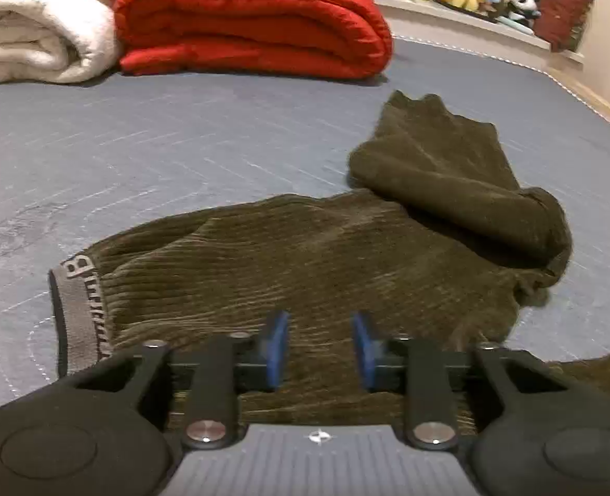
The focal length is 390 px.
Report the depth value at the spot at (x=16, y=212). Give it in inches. 15 in or so.
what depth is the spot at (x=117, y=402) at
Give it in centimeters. Looks like 7 cm.
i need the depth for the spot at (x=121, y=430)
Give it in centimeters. The spot at (x=121, y=430) sits about 6 cm away.
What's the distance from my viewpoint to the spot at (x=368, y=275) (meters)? 0.32 m.
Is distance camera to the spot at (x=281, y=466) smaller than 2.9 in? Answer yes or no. yes
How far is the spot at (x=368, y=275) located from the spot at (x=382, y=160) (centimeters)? Somewhere around 18 cm.
